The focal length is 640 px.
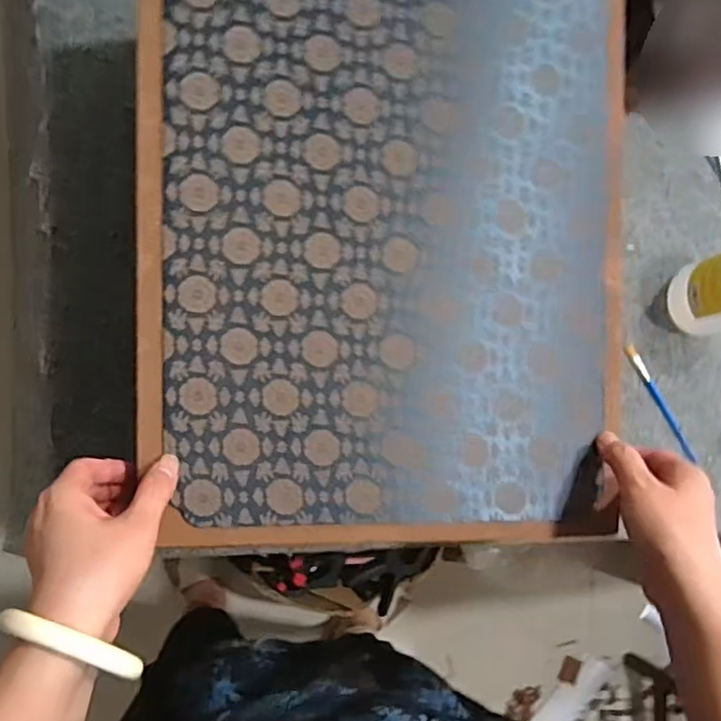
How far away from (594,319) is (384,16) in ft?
0.86

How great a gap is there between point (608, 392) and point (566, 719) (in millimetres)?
1243

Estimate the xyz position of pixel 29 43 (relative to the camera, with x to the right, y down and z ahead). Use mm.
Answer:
(-304, -285, 623)

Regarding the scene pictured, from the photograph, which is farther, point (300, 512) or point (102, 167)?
point (102, 167)

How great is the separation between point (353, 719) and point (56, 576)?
0.585 ft

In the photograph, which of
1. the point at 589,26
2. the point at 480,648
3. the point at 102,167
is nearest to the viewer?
the point at 589,26

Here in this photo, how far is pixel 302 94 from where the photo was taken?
470 mm

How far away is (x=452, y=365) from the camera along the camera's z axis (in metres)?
0.47

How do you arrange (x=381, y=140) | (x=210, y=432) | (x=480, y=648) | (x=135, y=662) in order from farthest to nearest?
(x=480, y=648), (x=381, y=140), (x=210, y=432), (x=135, y=662)

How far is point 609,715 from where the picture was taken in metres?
1.38

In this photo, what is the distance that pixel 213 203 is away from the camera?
1.468 ft

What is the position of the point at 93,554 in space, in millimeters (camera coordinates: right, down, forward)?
(-149, 109, 341)

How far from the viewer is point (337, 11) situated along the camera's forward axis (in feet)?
1.59

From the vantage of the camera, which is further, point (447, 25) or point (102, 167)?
point (102, 167)

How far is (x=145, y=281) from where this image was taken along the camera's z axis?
431mm

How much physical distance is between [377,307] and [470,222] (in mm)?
95

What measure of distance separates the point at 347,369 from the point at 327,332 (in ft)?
0.10

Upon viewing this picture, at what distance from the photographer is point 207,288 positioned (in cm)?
44.1

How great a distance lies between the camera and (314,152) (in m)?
0.47

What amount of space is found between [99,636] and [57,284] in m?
0.35

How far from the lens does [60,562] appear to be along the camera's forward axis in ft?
1.10

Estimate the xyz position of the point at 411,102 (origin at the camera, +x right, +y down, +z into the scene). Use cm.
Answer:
(3.5, -17.9, 48.4)

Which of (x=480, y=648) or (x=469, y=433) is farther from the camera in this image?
(x=480, y=648)
